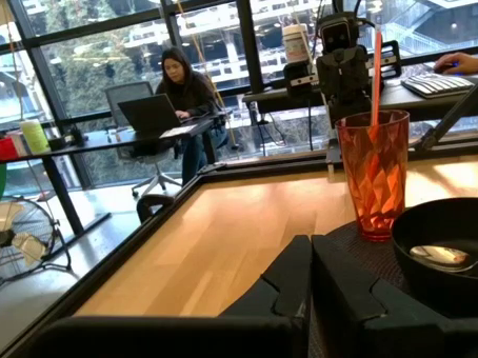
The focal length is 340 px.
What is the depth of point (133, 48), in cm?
329.4
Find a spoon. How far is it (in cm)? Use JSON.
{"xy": [447, 259], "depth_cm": 34.5}
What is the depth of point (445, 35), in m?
2.83
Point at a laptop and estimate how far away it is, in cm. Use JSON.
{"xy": [151, 115], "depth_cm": 223.5}
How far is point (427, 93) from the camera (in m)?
0.96
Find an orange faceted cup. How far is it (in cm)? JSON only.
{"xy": [373, 143], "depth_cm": 38.9}
